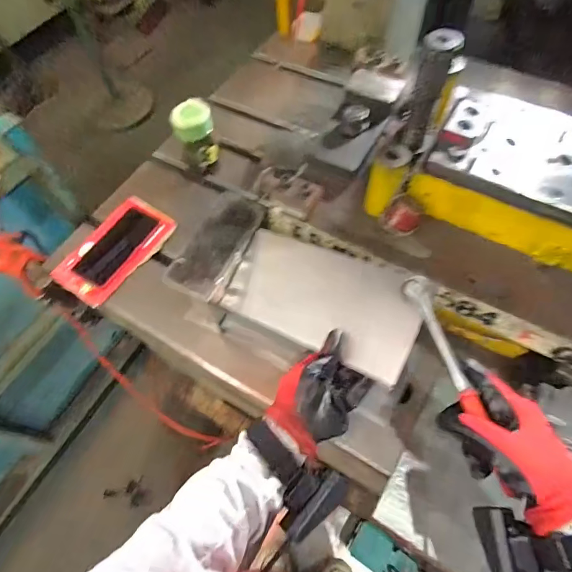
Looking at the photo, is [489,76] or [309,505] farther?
[489,76]

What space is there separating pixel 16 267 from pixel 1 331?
0.542 meters

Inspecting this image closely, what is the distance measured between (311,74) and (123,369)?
1.256 meters

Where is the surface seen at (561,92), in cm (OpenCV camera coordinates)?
(90.1, -63.4, 128.1)

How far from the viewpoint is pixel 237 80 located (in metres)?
0.922

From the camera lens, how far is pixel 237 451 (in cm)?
37.7

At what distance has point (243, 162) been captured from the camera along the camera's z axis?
77.2 centimetres

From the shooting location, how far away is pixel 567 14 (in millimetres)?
1604

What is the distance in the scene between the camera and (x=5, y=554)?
4.459ft

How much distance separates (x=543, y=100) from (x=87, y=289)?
4.569 ft

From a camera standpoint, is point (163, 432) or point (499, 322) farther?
point (163, 432)

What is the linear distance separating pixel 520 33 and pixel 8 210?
2269 millimetres

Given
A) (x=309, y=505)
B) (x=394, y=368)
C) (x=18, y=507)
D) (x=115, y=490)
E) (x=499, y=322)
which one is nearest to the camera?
(x=309, y=505)

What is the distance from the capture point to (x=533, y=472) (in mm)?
324

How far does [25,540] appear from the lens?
55.22 inches

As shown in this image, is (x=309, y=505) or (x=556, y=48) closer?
(x=309, y=505)

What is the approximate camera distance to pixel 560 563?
30.0cm

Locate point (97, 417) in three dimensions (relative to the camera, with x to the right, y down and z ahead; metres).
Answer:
(-0.747, 0.521, 1.549)

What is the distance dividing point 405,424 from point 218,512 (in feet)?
1.011

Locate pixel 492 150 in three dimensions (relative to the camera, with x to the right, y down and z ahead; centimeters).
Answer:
(25.6, -16.8, 48.6)

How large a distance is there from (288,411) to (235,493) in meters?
0.090

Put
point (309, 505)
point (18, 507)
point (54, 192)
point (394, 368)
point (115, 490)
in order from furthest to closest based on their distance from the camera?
point (115, 490) > point (18, 507) > point (54, 192) > point (394, 368) > point (309, 505)

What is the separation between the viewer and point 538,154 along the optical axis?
486 millimetres
